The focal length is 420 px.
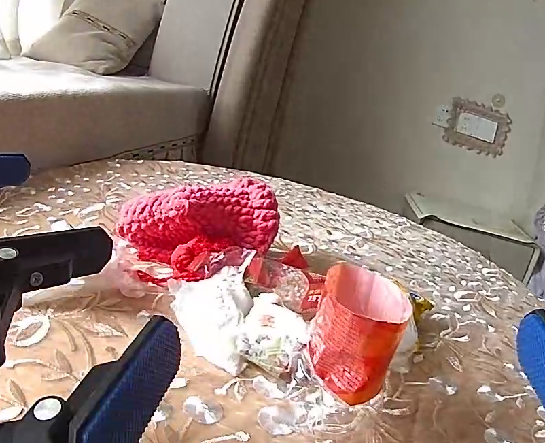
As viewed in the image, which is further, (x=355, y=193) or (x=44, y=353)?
(x=355, y=193)

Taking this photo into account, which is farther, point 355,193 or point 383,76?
point 355,193

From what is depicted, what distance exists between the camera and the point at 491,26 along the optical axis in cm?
136.7

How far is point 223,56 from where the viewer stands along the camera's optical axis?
1214 mm

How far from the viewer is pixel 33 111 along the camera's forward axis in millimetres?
520

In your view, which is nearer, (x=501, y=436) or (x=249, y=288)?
(x=501, y=436)

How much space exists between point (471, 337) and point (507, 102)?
1423 millimetres

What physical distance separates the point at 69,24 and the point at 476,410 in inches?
55.85

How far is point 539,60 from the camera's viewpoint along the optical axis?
1.36 m

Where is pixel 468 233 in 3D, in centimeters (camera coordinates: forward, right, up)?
(127.2, 64.1, -4.2)

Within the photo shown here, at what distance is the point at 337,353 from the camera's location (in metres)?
0.21

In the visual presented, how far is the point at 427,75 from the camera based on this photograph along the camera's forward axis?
1481mm

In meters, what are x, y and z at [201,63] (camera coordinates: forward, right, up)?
(1.227, -0.234, 0.482)

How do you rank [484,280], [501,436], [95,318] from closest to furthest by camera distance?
[501,436] → [95,318] → [484,280]

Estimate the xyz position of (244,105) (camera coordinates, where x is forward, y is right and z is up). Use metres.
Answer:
(1.158, -0.084, 0.325)

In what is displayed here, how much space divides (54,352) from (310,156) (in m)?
1.48

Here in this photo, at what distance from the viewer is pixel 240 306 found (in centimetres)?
31.6

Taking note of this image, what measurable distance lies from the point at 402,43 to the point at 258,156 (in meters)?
0.73

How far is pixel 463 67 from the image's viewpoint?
1441mm

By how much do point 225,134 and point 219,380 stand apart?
980 mm

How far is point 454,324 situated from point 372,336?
0.846ft

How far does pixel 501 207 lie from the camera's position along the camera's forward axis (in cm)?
155.2

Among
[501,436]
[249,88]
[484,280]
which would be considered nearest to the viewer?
[501,436]
